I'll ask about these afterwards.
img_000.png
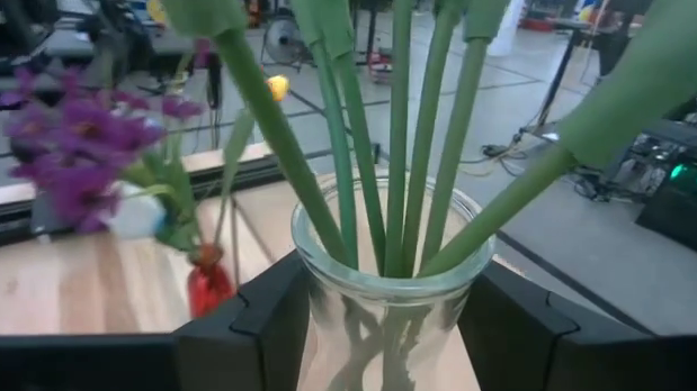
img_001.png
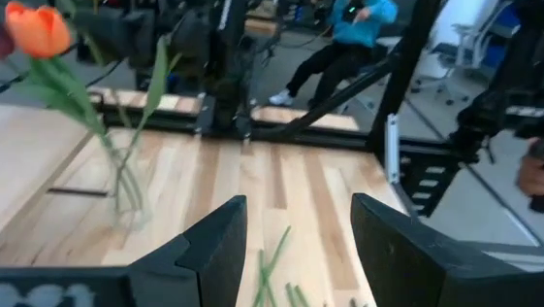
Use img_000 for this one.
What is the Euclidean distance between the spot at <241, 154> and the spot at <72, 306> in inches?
11.7
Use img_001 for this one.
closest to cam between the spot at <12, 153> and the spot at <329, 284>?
spot at <12, 153>
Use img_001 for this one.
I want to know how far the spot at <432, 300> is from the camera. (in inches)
2.4
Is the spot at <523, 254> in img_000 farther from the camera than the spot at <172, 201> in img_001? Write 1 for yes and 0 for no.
1
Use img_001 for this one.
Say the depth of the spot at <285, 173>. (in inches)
25.1
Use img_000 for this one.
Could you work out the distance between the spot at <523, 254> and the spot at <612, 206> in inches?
38.6
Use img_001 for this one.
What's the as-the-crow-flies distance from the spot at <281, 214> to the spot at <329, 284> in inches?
5.6
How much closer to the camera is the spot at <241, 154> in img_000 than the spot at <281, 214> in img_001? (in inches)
6.7
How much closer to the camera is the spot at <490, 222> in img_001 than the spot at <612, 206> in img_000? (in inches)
19.1
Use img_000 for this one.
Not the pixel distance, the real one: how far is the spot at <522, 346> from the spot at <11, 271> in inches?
24.7
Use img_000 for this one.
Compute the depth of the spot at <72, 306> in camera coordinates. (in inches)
17.2
